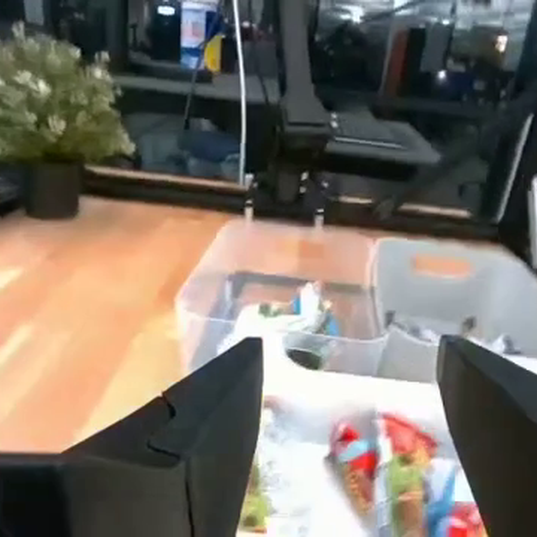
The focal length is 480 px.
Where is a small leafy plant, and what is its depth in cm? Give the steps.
Pixel: (30, 112)
Endpoints: (24, 161), (67, 43)
Size in the image = sqrt((67 - 24)^2 + (161 - 43)^2) = 126 px
Physical size ≈ 14.9 cm
Depth = focal length * physical size / size in the image = 480 * 14.9 / 126 = 56.8 cm
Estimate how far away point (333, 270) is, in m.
0.594
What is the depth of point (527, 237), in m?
0.734
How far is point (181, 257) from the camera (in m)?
0.576
